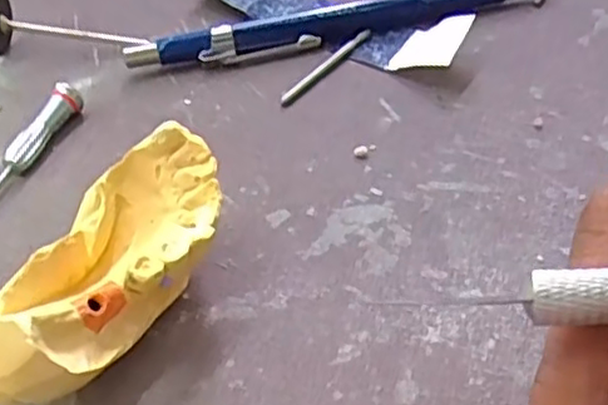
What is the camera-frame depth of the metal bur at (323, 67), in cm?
22.3
